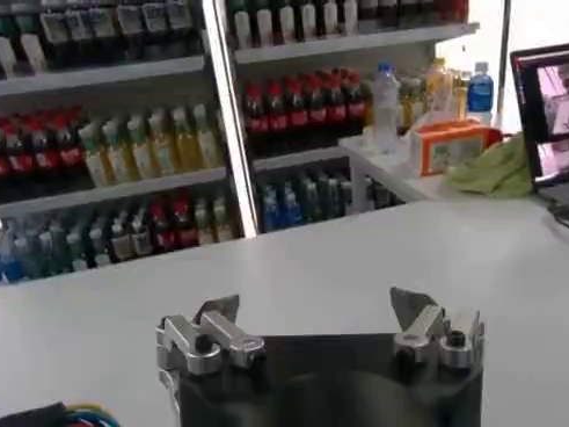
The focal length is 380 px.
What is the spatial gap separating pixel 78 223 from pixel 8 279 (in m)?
0.274

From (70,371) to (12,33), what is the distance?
115.9cm

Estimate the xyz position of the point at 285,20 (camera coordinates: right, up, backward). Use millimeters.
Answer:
(6, 625, -1234)

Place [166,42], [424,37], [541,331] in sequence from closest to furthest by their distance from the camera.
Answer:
1. [541,331]
2. [166,42]
3. [424,37]

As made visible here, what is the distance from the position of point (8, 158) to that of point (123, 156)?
0.332 m

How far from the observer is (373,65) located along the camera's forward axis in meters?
1.645

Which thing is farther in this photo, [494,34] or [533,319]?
[494,34]

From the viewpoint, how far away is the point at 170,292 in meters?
0.503

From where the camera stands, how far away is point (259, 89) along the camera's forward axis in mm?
1315

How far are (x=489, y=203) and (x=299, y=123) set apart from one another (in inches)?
32.23

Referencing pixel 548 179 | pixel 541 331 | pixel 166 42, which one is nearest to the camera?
pixel 541 331

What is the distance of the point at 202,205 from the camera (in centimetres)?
142.4

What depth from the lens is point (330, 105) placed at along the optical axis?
133.3 centimetres

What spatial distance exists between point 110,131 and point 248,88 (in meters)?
0.469

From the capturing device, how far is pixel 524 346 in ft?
1.129

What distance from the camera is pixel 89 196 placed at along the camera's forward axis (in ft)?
4.122

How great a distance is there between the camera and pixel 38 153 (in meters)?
1.216

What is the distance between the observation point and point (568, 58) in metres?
0.632

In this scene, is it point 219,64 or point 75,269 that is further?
point 75,269

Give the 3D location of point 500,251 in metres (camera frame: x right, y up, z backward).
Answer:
(0.292, -0.051, -0.493)

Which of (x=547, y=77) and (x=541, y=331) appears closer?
(x=541, y=331)

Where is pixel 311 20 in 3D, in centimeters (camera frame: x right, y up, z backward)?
(9.0, 63.5, -125.1)

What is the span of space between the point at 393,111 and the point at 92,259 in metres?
1.114
